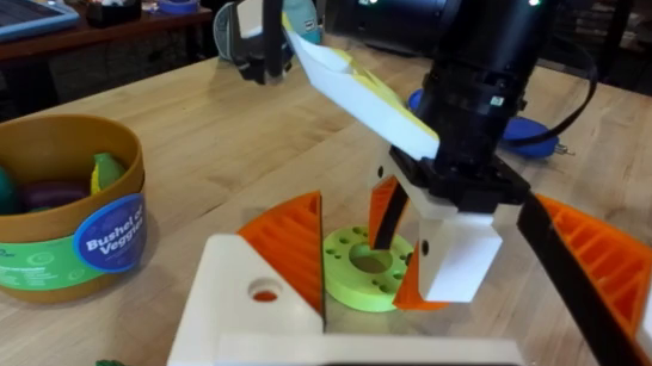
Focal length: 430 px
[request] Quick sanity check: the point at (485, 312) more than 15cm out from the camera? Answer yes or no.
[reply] Yes
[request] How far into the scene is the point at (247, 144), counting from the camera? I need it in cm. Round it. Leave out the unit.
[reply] 54
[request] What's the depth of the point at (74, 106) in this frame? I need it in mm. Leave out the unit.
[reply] 595
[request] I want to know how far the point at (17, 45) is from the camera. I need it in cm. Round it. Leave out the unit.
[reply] 107
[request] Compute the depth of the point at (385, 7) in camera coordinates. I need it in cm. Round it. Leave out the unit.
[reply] 22
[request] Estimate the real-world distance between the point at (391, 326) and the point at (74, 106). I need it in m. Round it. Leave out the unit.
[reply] 0.52
